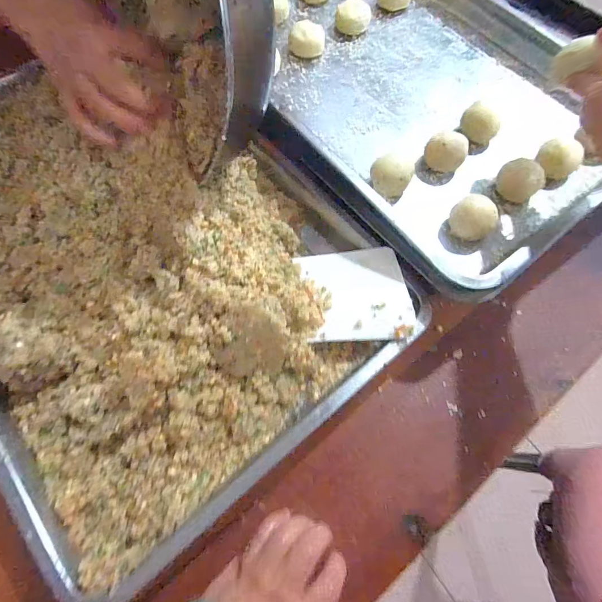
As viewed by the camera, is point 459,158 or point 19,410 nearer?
point 19,410

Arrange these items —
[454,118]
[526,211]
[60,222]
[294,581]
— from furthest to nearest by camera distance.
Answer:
1. [454,118]
2. [526,211]
3. [60,222]
4. [294,581]

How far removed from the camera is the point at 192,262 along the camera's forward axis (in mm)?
357

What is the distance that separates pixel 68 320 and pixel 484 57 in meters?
0.62

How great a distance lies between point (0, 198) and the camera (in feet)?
1.31

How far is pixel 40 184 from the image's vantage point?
39.7 cm

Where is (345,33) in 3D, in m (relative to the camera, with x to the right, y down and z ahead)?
(0.068, -0.403, 0.553)

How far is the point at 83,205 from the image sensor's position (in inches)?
15.22

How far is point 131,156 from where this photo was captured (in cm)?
37.2

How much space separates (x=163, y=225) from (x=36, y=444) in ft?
0.74

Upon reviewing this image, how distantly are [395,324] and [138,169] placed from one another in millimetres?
296

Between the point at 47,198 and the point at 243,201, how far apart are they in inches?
8.10

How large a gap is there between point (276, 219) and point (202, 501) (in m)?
0.29

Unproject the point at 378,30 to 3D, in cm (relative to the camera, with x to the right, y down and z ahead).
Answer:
(11.9, -41.5, 56.4)

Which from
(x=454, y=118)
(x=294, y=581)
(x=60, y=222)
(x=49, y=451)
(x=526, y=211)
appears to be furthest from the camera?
(x=454, y=118)

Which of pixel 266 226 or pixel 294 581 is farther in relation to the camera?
pixel 266 226

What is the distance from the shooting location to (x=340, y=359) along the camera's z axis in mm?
378

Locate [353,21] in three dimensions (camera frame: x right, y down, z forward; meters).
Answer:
(0.077, -0.413, 0.543)

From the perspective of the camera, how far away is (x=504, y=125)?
1.554 feet

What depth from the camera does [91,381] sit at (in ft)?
1.16

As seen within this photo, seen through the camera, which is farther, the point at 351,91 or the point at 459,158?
the point at 351,91

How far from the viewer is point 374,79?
517 millimetres

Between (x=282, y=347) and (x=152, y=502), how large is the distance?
0.17 m
